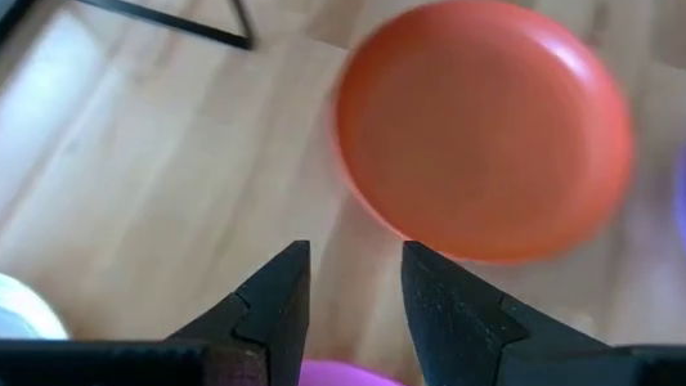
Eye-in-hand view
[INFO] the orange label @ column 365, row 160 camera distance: not in view
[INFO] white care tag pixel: white care tag not found
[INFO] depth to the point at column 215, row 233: 29.1 centimeters
